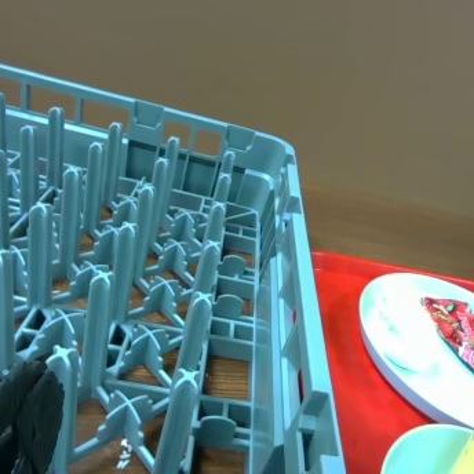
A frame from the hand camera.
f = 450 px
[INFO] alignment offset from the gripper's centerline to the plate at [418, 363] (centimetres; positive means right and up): (+11.5, -18.6)
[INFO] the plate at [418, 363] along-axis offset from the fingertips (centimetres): 20.6
